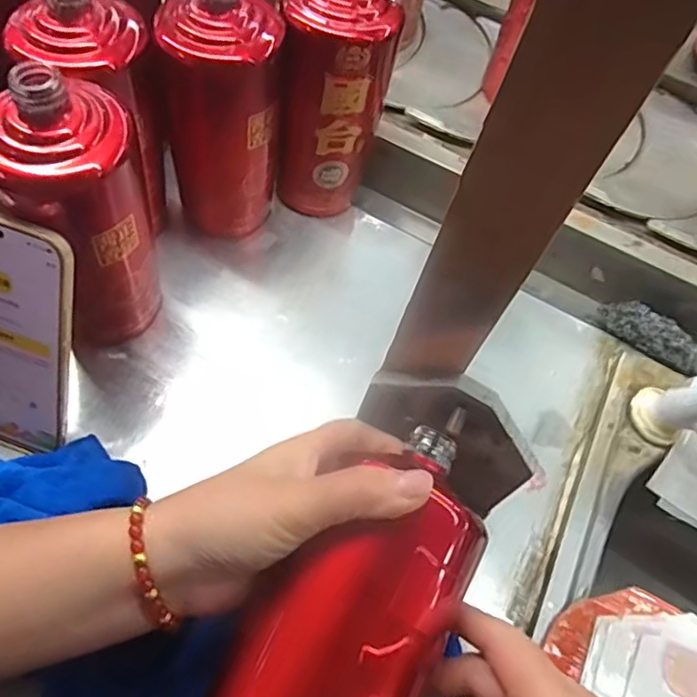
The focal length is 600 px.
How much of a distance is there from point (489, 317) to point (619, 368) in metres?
0.251

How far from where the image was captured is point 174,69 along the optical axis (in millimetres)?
361

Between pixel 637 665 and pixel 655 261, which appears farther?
pixel 655 261

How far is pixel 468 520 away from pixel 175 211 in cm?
34.5

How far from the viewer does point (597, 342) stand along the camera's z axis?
0.489m

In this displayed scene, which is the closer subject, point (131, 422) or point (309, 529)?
point (309, 529)

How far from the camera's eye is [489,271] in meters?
0.246

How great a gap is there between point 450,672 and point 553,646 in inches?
4.47

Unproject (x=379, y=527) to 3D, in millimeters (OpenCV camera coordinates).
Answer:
(14, 81, 280)

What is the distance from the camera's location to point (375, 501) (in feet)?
0.841

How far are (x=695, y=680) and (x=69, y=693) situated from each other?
0.349 metres

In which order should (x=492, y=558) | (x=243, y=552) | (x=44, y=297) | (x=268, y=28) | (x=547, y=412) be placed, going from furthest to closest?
(x=547, y=412)
(x=492, y=558)
(x=268, y=28)
(x=44, y=297)
(x=243, y=552)

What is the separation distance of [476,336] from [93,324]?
26.4cm

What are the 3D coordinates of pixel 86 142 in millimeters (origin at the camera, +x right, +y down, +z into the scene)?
(-137, -107, 298)

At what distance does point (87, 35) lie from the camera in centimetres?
33.3

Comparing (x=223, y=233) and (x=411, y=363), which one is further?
(x=223, y=233)

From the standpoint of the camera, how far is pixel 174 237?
502 mm

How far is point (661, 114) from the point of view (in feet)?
1.861

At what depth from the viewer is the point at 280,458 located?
0.974ft

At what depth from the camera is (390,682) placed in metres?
0.260

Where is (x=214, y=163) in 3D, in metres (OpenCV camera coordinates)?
(-0.099, -0.136, 0.426)

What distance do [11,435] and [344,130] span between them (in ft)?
1.010

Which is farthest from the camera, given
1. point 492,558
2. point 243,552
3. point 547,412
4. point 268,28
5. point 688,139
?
point 688,139
